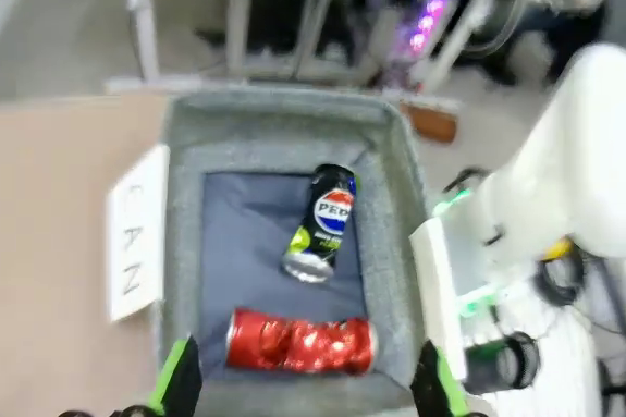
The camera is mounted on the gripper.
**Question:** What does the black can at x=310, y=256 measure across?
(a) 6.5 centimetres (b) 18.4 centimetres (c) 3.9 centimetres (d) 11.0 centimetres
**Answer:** (c) 3.9 centimetres

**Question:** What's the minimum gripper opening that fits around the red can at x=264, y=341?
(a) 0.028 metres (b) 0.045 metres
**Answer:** (b) 0.045 metres

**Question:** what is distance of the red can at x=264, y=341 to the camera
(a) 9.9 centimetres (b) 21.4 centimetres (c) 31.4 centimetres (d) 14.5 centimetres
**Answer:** (c) 31.4 centimetres

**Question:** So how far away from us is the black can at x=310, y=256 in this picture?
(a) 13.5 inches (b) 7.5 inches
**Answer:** (a) 13.5 inches

